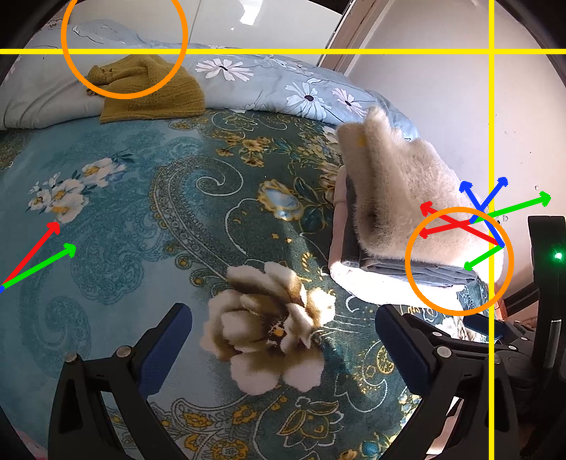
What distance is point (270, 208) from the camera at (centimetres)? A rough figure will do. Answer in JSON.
{"answer_cm": 34}
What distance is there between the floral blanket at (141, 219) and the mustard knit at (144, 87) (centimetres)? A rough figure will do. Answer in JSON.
{"answer_cm": 36}
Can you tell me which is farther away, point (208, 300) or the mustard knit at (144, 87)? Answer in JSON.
{"answer": "mustard knit at (144, 87)"}
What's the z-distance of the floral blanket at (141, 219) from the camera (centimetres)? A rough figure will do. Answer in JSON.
{"answer_cm": 26}
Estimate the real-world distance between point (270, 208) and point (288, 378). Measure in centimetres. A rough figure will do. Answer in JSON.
{"answer_cm": 25}
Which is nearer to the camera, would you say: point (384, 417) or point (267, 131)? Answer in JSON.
{"answer": "point (384, 417)"}
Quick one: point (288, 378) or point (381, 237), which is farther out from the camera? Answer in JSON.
{"answer": "point (288, 378)"}
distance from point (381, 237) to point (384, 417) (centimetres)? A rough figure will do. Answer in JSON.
{"answer_cm": 27}
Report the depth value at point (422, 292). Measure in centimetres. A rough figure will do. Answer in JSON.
{"answer_cm": 32}
